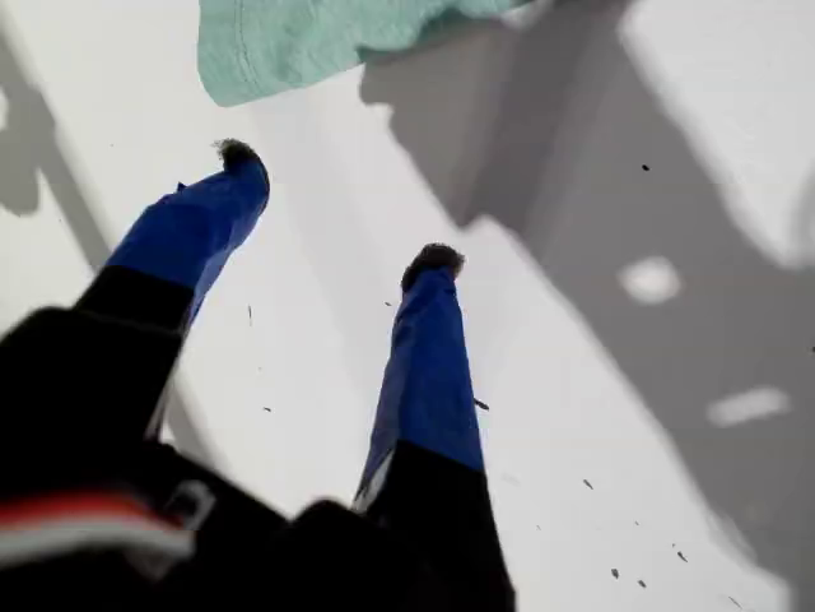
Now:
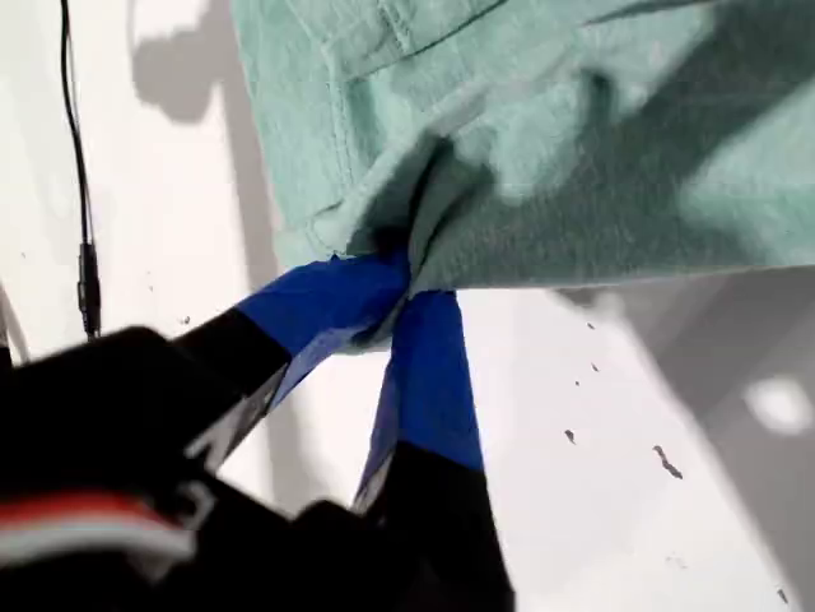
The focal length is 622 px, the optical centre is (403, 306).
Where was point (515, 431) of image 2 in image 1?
[339, 386]
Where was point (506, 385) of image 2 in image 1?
[317, 349]
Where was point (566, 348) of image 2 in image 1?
[340, 302]
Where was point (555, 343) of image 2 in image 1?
[332, 300]
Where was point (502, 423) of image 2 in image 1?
[329, 383]
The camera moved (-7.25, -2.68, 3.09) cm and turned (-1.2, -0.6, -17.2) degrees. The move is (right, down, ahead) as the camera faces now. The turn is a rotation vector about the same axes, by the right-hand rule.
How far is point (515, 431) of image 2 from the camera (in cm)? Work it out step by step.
Match in image 1: (339, 386)
Lens distortion: small
Corrected for the turn = (339, 386) rotated by (1.2, 0.6, 17.2) degrees = (327, 351)
Disparity in x = 327 - 515 = -188 px
Pixels from centre = 327 - 403 = -76 px
Depth = (focal length × move right - pixels from centre × move ahead) / disparity = (622 × (-7.25) - (-76) × 3.09) / (-188) = (-4509.5 - (-234.84)) / (-188) = -4274.66 / (-188) = 22.7 cm
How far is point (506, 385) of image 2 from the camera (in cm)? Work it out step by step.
Match in image 1: (317, 349)
Lens distortion: small
Corrected for the turn = (317, 349) rotated by (1.2, 0.6, 17.2) degrees = (317, 310)
Disparity in x = 317 - 506 = -189 px
Pixels from centre = 317 - 403 = -86 px
Depth = (focal length × move right - pixels from centre × move ahead) / disparity = (622 × (-7.25) - (-86) × 3.09) / (-189) = (-4509.5 - (-265.74)) / (-189) = -4243.76 / (-189) = 22.5 cm
